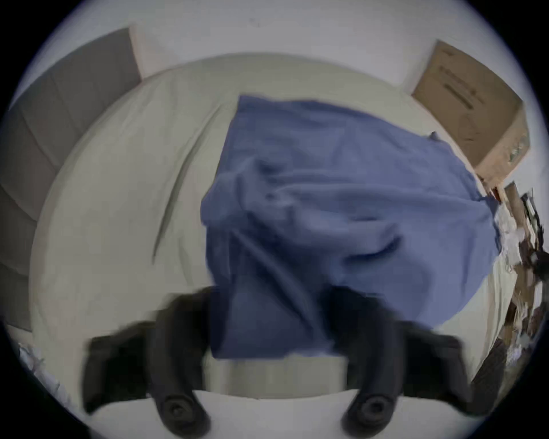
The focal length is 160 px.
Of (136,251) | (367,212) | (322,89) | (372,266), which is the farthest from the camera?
(322,89)

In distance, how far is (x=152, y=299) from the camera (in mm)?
89

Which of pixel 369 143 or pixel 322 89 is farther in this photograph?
pixel 322 89

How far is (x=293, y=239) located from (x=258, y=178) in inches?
2.94

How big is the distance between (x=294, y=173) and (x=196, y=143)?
0.115 meters

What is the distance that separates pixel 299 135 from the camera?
19.9cm

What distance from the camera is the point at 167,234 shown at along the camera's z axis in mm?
111

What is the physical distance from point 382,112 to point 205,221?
0.381 meters

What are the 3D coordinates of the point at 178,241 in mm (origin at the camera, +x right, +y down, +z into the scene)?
(-74, 17, 110)

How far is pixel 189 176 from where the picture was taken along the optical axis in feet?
0.444

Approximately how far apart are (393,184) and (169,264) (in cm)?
26.0

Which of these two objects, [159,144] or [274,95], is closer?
[159,144]

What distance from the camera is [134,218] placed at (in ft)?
0.373

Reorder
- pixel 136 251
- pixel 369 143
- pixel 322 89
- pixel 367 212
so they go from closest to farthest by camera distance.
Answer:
pixel 136 251 < pixel 367 212 < pixel 369 143 < pixel 322 89

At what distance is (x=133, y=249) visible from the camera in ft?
0.336

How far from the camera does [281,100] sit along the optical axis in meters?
0.207

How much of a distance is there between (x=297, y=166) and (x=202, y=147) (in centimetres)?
10.8

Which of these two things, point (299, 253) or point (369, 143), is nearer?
point (299, 253)

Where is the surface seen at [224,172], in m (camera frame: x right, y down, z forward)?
(-0.047, -0.044, 0.141)

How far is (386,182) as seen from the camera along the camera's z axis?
0.175 m

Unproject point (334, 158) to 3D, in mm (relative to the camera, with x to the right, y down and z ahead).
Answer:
(74, -77, 185)

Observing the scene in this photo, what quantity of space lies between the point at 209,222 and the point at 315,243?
0.096 m

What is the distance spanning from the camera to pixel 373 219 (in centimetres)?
15.8
